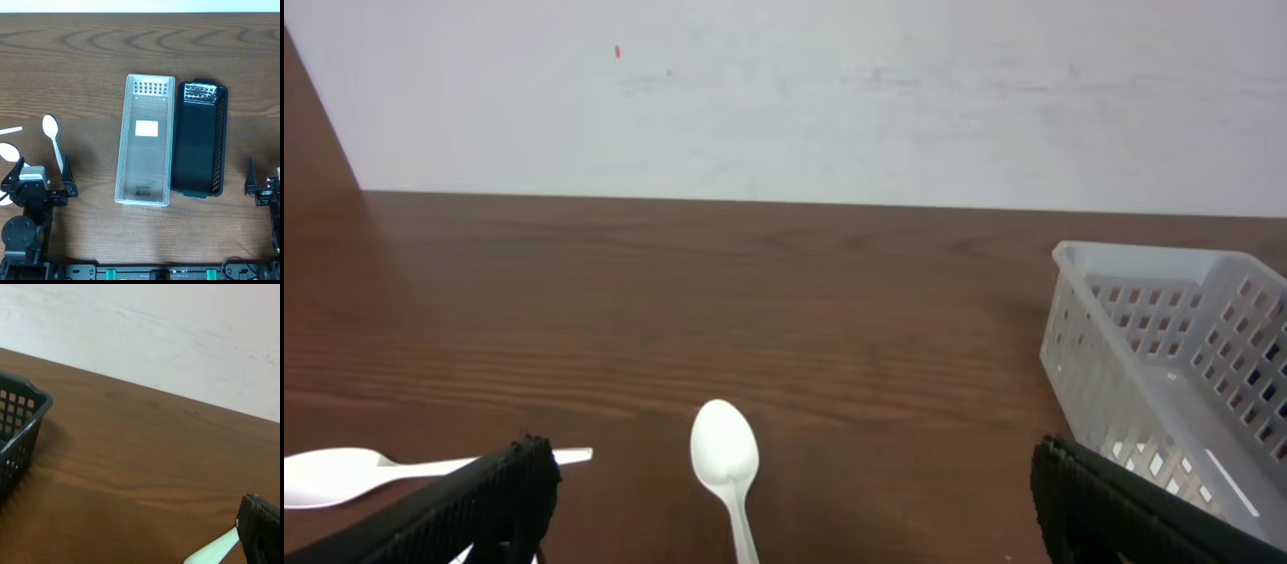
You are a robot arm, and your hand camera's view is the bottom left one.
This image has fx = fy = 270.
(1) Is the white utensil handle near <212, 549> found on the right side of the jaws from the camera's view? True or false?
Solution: True
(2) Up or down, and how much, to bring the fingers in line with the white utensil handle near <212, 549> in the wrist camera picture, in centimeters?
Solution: Down 18.7 centimeters
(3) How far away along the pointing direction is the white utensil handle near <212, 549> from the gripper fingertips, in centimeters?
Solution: 13.4 centimeters
